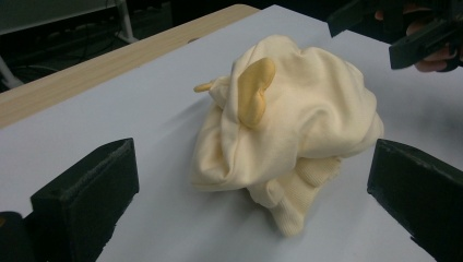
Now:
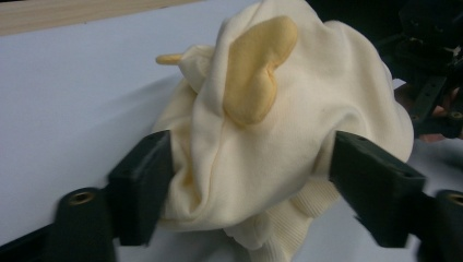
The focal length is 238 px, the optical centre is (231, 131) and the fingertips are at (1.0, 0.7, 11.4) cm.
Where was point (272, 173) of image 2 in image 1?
[269, 152]
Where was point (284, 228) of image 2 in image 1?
[295, 195]
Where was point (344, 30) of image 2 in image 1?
[316, 51]
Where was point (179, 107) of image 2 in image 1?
[213, 120]
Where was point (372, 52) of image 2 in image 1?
[339, 64]
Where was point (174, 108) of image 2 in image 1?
[210, 121]
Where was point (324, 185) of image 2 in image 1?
[323, 162]
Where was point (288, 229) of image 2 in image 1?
[299, 196]
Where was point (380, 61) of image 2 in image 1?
[347, 68]
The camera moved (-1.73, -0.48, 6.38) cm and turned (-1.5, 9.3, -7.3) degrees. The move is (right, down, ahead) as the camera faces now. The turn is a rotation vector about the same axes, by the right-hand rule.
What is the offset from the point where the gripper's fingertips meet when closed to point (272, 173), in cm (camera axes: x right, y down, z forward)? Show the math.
In image 1: (269, 152)
Lens distortion: small
With the camera's turn undone = (269, 152) rotated by (1.5, -9.3, 7.3) degrees = (228, 148)
Shift in x = 228 - 272 = -44 px
Pixels from centre = 228 - 231 = -3 px
Depth = (focal length * move right - pixels from centre * move ahead) / shift = (238 * (-1.73) - (-3) * 6.38) / (-44) = (-411.74 - (-19.14)) / (-44) = -392.6 / (-44) = 8.9 cm
Right of the camera = (x - centre x) * depth / focal length = (272 - 231) * 8.9 / 238 = 1.5 cm
Down from the camera = (y - centre y) * depth / focal length = (173 - 131) * 8.9 / 238 = 1.6 cm
Offset = (right, down, depth) - fingertips = (1.5, 1.6, 8.9) - (1.0, 0.7, 11.4) = (0.5, 0.9, -2.5) cm
Would the fingertips close on that exact spot? maybe
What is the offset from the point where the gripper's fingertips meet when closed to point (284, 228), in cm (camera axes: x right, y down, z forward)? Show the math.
In image 1: (295, 195)
Lens distortion: small
With the camera's turn undone = (295, 195) rotated by (1.5, -9.3, 7.3) degrees = (247, 192)
Shift in x = 247 - 284 = -37 px
Pixels from centre = 247 - 231 = 16 px
Depth = (focal length * move right - pixels from centre * move ahead) / shift = (238 * (-1.73) - 16 * 6.38) / (-37) = (-411.74 - 102.08) / (-37) = -513.82 / (-37) = 13.9 cm
Right of the camera = (x - centre x) * depth / focal length = (284 - 231) * 13.9 / 238 = 3.1 cm
Down from the camera = (y - centre y) * depth / focal length = (228 - 131) * 13.9 / 238 = 5.7 cm
Offset = (right, down, depth) - fingertips = (3.1, 5.7, 13.9) - (1.0, 0.7, 11.4) = (2.1, 5.0, 2.5) cm
Would the fingertips close on that exact spot? no
